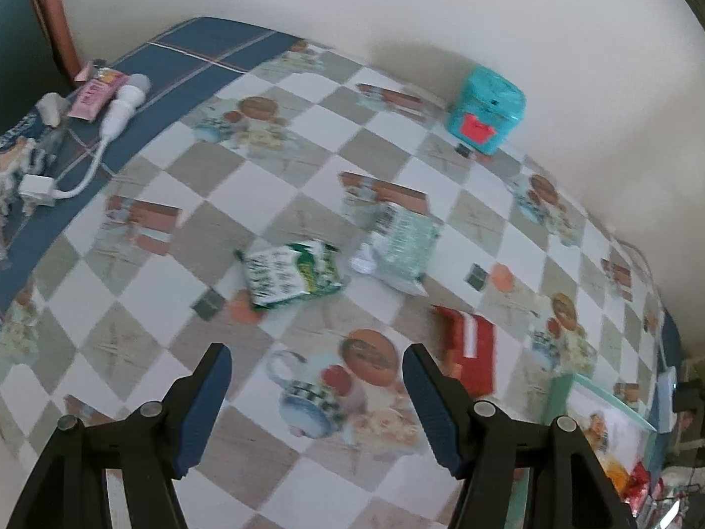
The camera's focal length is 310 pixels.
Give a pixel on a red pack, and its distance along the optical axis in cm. x=471, y=353, 21 centimetres
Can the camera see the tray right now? yes
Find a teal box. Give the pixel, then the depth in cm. x=486, y=116, 28 centimetres
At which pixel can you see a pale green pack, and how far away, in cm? x=398, y=245, 24 centimetres
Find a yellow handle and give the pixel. not in view
